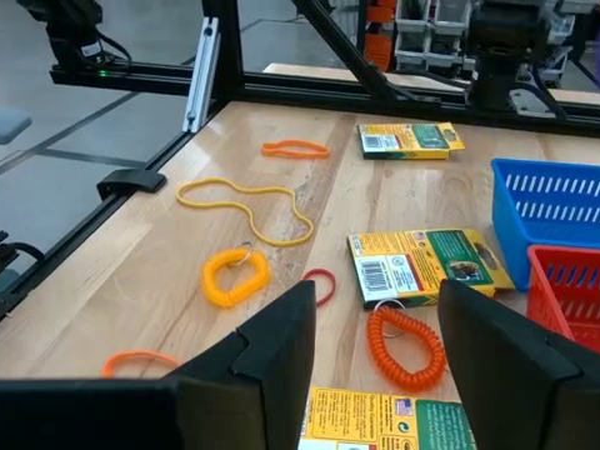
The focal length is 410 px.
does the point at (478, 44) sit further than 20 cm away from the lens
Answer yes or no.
yes

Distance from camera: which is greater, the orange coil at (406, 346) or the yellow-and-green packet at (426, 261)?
the yellow-and-green packet

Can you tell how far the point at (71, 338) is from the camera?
approximately 27.1 cm

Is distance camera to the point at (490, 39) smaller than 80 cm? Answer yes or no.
yes

